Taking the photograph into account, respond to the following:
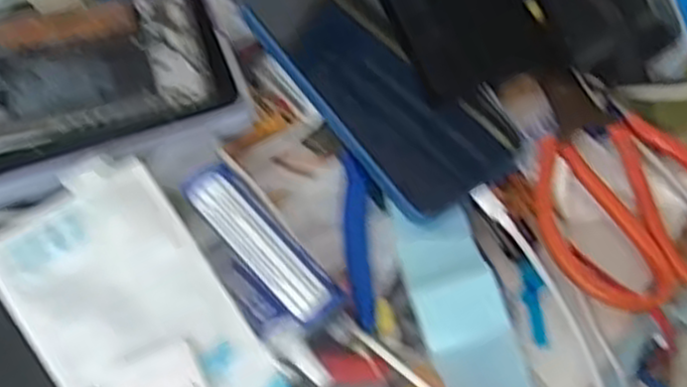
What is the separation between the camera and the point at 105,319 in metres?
0.343

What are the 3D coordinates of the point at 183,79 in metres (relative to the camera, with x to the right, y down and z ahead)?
(-0.080, -0.057, 0.398)

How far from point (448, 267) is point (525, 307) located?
56mm

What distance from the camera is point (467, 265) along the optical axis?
14.51 inches

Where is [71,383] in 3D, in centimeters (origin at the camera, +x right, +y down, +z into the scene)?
(-11.5, 8.1, 33.8)

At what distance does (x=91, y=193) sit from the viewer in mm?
354

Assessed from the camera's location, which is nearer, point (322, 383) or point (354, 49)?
point (322, 383)

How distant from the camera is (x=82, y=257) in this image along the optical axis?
349 millimetres

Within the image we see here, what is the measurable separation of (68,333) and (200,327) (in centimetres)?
5.5

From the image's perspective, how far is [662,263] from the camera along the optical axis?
390 millimetres

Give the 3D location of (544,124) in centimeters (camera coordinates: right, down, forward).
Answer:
(11.6, -4.0, 43.7)

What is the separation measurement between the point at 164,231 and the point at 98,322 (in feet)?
0.155

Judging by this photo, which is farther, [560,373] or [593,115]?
[593,115]

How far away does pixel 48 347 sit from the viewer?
1.115 feet

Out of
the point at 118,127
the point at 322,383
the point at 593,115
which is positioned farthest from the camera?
the point at 593,115

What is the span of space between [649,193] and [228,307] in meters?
0.231

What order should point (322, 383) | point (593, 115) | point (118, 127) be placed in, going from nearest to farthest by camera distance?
point (322, 383), point (118, 127), point (593, 115)

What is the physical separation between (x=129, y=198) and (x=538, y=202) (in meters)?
0.204

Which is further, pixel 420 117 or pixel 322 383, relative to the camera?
pixel 420 117

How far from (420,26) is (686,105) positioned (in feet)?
0.519

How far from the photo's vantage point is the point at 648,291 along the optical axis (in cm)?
39.0

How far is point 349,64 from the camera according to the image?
0.422 metres

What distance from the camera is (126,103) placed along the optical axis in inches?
15.26
